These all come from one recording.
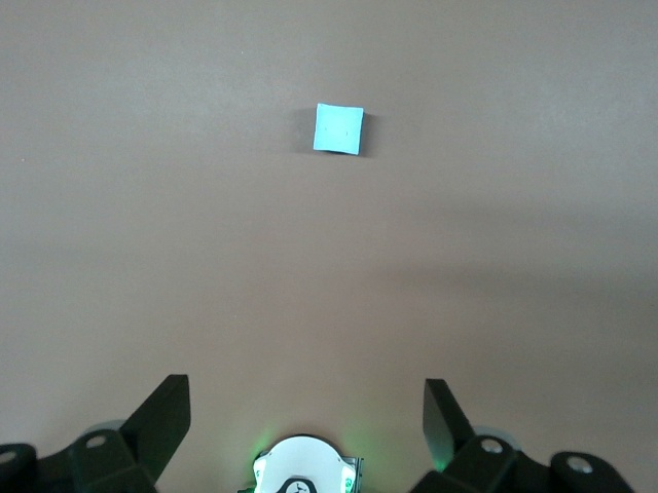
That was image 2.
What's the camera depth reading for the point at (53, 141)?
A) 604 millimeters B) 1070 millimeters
A) 604 millimeters
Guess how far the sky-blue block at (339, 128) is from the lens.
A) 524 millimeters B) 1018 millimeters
A) 524 millimeters
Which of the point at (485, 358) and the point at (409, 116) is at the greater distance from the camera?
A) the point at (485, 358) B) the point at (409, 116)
A) the point at (485, 358)
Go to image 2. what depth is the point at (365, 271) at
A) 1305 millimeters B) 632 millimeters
B) 632 millimeters
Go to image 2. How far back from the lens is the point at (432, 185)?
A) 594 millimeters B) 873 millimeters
A) 594 millimeters
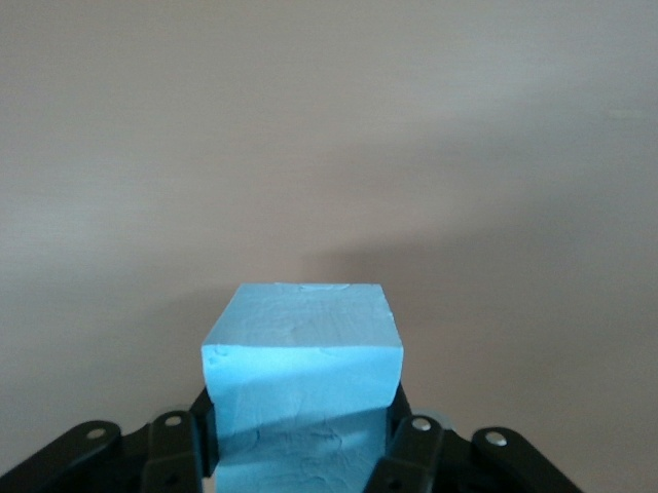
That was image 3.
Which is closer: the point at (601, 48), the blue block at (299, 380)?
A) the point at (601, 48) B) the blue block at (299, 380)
B) the blue block at (299, 380)
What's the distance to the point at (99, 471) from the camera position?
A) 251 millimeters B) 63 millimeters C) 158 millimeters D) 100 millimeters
D) 100 millimeters
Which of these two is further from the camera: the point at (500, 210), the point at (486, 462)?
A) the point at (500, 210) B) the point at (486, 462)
A) the point at (500, 210)
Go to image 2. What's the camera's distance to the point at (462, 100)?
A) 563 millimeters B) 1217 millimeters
A) 563 millimeters
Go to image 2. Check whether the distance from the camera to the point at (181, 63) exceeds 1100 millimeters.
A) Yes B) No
B) No
